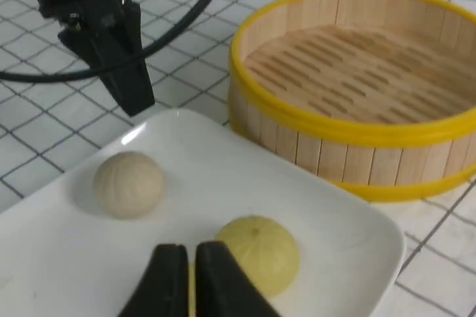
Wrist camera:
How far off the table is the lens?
Approx. 33.2 centimetres
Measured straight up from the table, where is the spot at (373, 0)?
Approx. 5.9 centimetres
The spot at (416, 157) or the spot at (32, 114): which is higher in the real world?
The spot at (416, 157)
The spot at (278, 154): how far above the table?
Approx. 2.0 centimetres
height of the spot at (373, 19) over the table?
Approx. 4.0 centimetres
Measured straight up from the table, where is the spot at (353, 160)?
Approx. 3.9 centimetres
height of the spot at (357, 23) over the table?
Approx. 3.7 centimetres
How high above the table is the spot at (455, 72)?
Approx. 2.9 centimetres
